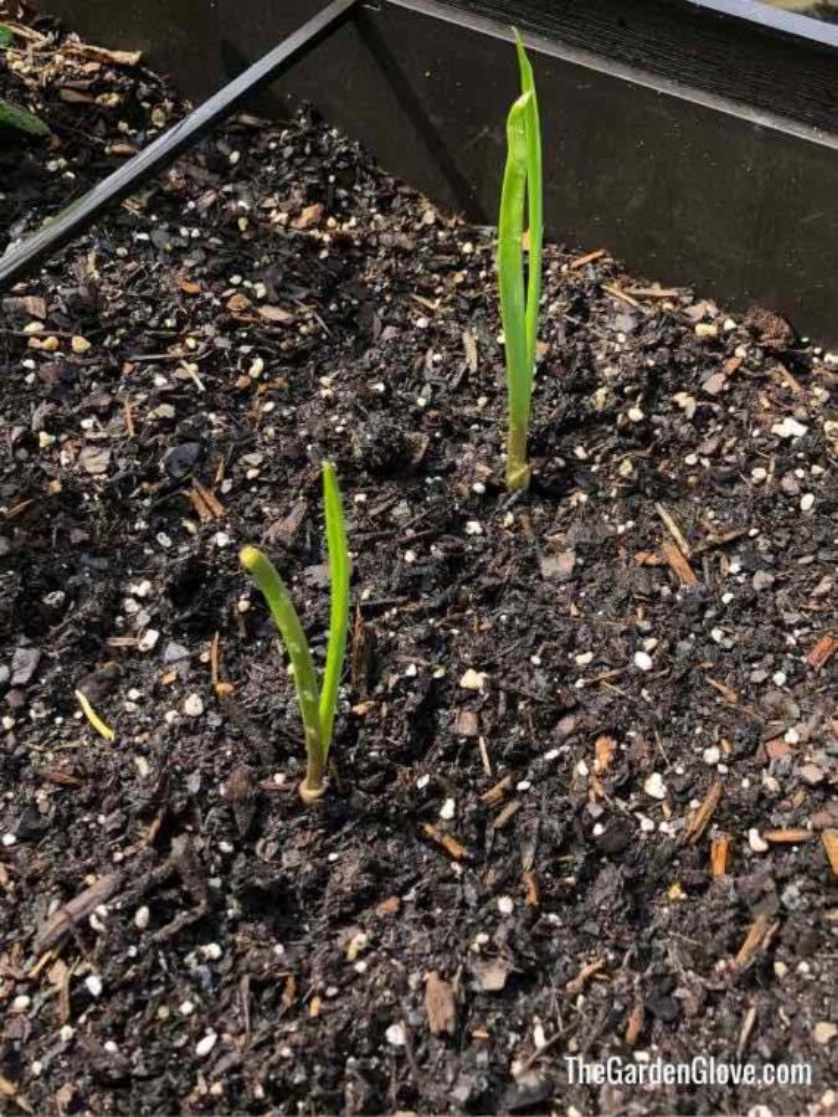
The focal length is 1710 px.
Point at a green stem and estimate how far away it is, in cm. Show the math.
Position in the image: (337, 603)
Edge pixels: (325, 753), (334, 468)
Size in the image = sqrt((334 - 325)^2 + (753 - 468)^2) = 285 px
Physical size: about 7.9 cm
Depth = focal length * physical size / size in the image = 1710 * 7.9 / 285 = 47.4 cm
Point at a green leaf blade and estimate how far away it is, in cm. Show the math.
Position in the image: (515, 262)
Edge pixels: (515, 103), (515, 421)
Size in the image = 421 - 103 = 318 px
Physical size: about 9.6 cm
Depth = focal length * physical size / size in the image = 1710 * 9.6 / 318 = 51.6 cm
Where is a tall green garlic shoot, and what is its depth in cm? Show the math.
Position in the image: (510, 265)
Edge pixels: (515, 485), (519, 36)
Size in the image = sqrt((519 - 515)^2 + (485 - 36)^2) = 449 px
Physical size: about 14.0 cm
Depth = focal length * physical size / size in the image = 1710 * 14.0 / 449 = 53.3 cm
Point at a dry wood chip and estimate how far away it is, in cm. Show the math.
Position in the image: (77, 911)
Edge pixels: (34, 947), (122, 873)
Size in the image = sqrt((122 - 34)^2 + (947 - 873)^2) = 115 px
Physical size: about 3.5 cm
Depth = focal length * physical size / size in the image = 1710 * 3.5 / 115 = 52.0 cm
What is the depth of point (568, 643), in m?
0.58
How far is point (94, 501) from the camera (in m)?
0.62
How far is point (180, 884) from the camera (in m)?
0.53
